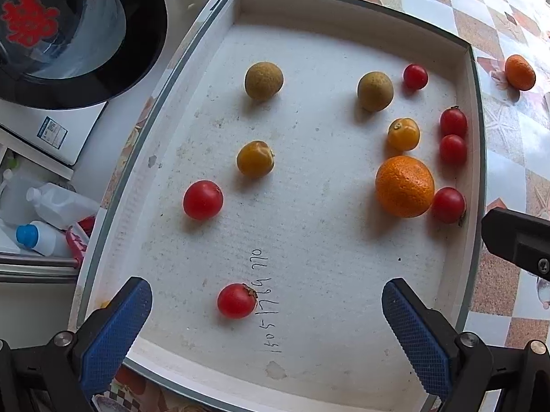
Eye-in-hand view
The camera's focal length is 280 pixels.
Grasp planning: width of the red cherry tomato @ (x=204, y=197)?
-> 23 millimetres
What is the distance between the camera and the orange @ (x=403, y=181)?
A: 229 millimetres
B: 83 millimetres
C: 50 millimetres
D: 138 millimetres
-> D
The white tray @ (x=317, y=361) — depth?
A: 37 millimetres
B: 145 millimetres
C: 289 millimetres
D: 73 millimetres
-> B
